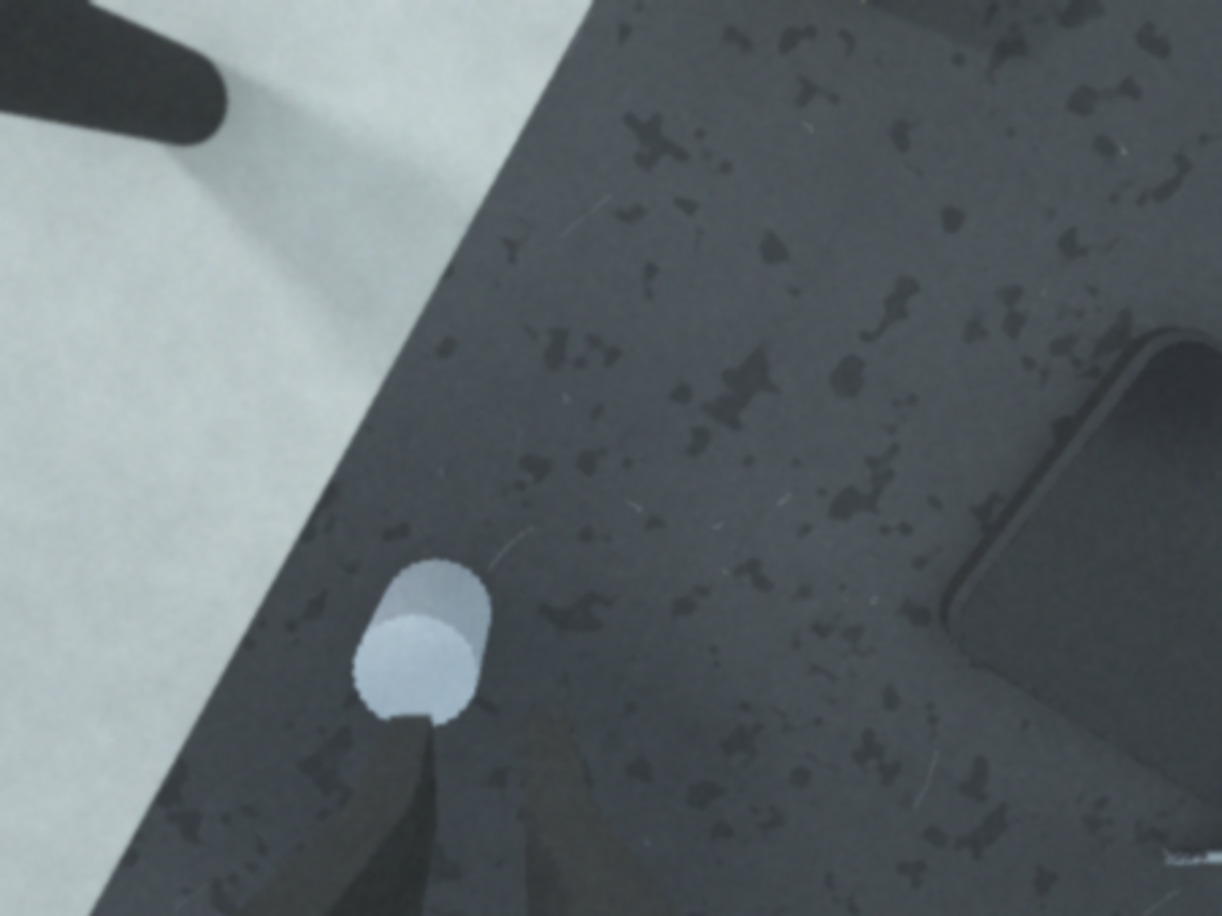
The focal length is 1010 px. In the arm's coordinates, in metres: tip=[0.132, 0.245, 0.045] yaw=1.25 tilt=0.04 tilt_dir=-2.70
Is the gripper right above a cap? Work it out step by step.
Cap: pixel (424, 643)
Where the gripper would land: (510, 601)
Offset right in the picture: about -0.013 m
Offset up in the picture: about 0.004 m
Picture right, in the arm's axes = (cos(yaw), sin(yaw)) = (cos(1.25), sin(1.25)) = (0.315, 0.949)
Picture up, in the arm's axes = (-sin(yaw), cos(yaw)) = (-0.949, 0.315)
Move = offset right * picture right + offset up * picture up = -0.013 * (0.315, 0.949) + 0.004 * (-0.949, 0.315) = (-0.008, -0.011) m
Target = tip + move = (0.132, 0.245) + (-0.008, -0.011) = (0.124, 0.234) m
Distance to move = sqrt((-0.008)^2 + (-0.011)^2) = 0.014 m
Lined up (within 0.02 m)? 0.014 < 0.02, so yes
